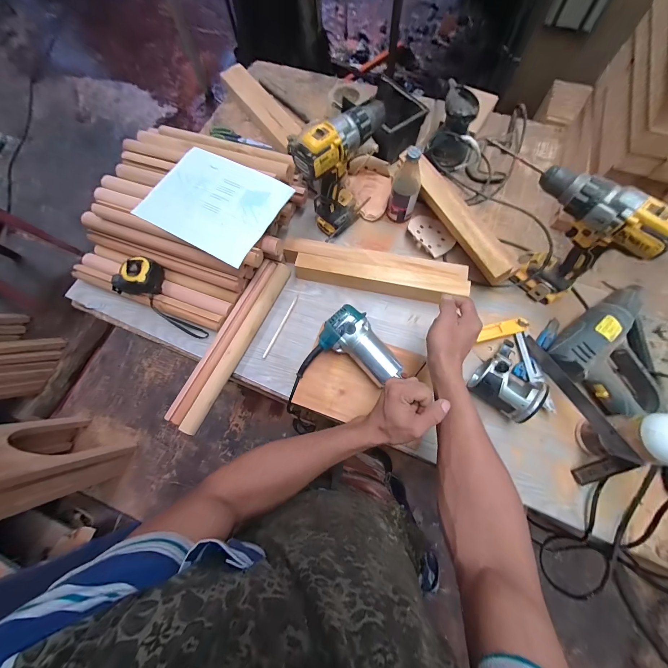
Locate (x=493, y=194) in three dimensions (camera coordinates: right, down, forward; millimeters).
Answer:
(419, -364, 735)

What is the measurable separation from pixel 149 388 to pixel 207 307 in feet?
3.52

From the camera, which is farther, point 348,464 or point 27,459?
point 27,459

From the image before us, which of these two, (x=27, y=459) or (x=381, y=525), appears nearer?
(x=381, y=525)

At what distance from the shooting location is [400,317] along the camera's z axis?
622 mm

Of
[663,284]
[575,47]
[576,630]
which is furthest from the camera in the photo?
[575,47]

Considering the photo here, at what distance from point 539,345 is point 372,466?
417 mm

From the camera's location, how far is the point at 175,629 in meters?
0.18

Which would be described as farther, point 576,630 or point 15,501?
point 576,630

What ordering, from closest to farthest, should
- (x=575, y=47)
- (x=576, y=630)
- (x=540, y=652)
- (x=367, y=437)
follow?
(x=540, y=652) < (x=367, y=437) < (x=576, y=630) < (x=575, y=47)

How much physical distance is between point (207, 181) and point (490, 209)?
68.0cm

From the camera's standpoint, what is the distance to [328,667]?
17.9 centimetres

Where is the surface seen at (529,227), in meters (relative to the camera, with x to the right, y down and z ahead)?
(0.478, -0.261, 0.687)

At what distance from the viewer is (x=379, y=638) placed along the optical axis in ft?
0.69

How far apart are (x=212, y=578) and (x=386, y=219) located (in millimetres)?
714

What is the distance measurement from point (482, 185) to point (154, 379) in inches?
65.04

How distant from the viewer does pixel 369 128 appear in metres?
0.52

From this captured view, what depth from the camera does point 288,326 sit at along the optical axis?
62.4 cm

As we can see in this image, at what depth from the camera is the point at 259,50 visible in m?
1.80

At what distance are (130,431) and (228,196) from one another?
135.0cm

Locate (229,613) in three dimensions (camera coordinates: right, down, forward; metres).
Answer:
(-0.074, 0.198, 0.200)

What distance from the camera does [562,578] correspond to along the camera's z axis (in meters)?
1.11

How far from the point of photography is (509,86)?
1.30 m
